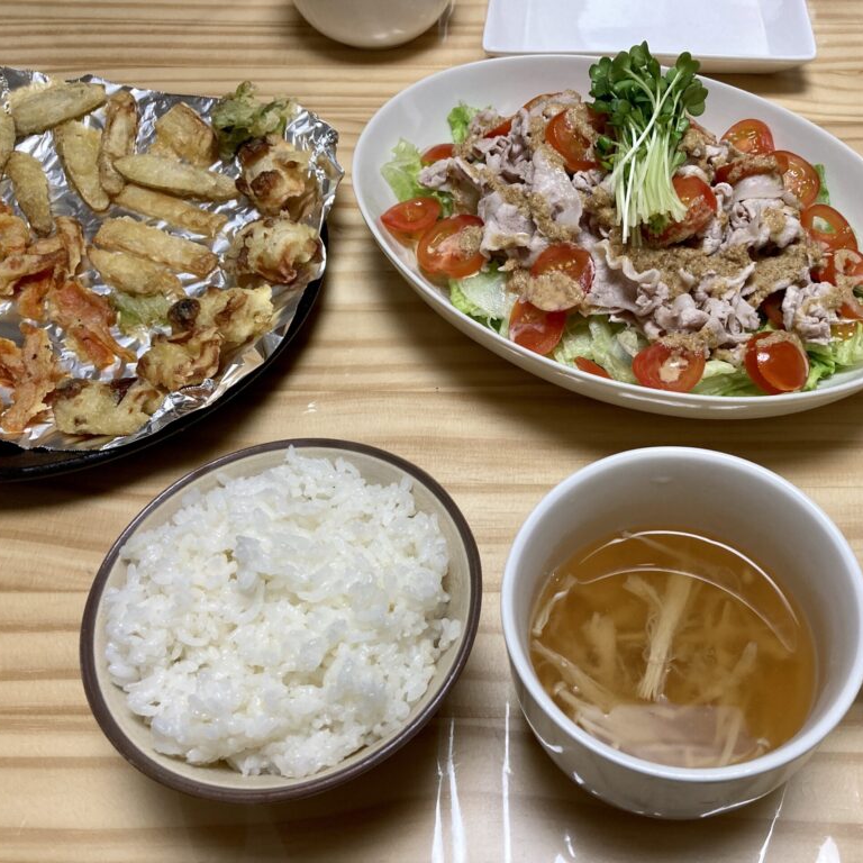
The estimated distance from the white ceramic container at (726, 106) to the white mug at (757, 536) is 24.8 cm.
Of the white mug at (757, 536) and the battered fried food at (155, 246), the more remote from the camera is the battered fried food.
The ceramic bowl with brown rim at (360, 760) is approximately 12.0 cm in width.
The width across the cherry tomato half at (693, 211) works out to 1.9 cm.
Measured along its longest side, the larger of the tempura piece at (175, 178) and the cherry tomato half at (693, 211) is the tempura piece.
